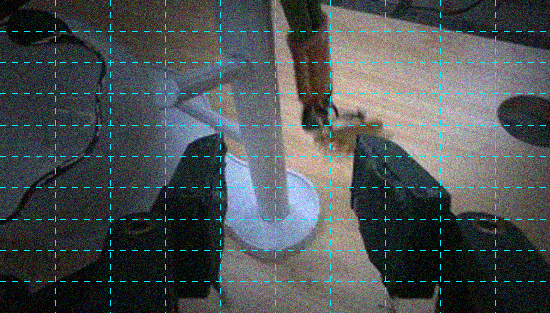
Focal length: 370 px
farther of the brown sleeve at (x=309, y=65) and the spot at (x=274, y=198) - the spot at (x=274, y=198)
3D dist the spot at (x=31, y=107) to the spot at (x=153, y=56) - 13.2 cm
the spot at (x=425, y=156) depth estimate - 26.4 cm
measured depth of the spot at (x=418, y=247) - 7.5 cm
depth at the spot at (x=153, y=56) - 35.3 cm
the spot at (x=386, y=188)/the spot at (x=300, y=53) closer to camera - the spot at (x=386, y=188)
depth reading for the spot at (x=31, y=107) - 25.0 cm
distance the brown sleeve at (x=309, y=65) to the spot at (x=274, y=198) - 8.7 cm
